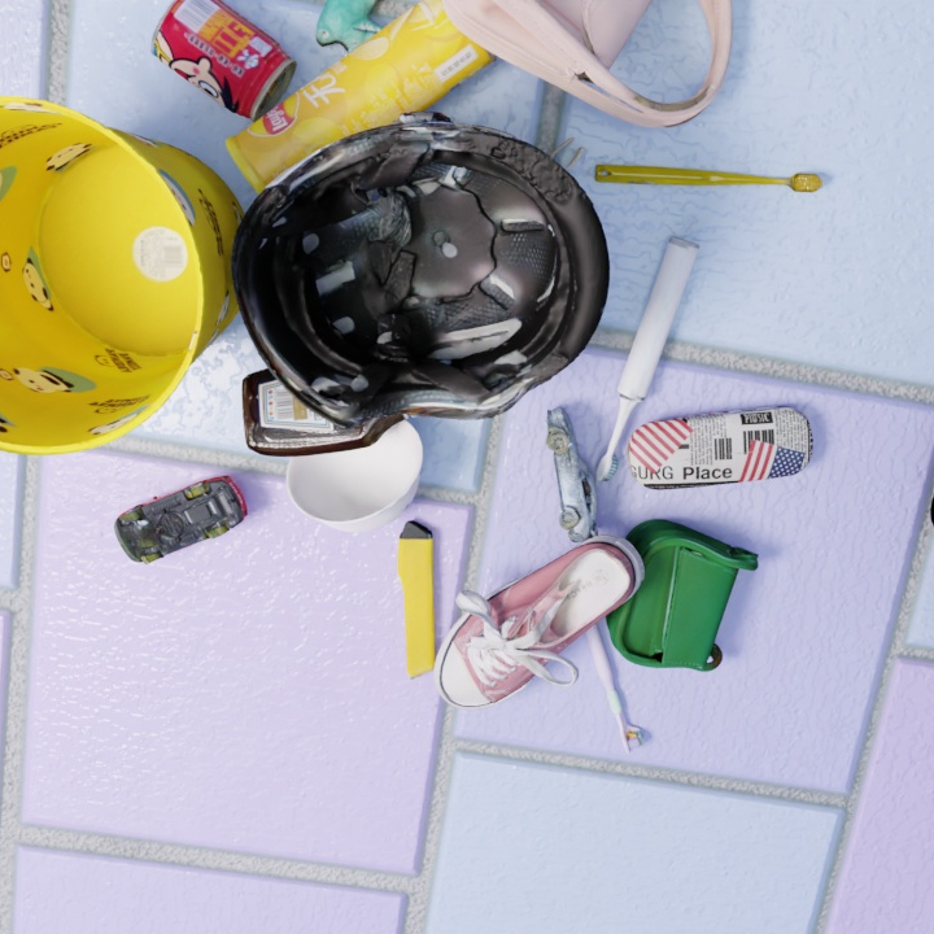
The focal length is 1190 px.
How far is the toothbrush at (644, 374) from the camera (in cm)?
102.6
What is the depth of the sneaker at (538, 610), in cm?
102.7
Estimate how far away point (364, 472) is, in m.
0.99
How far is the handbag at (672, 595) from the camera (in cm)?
106.8
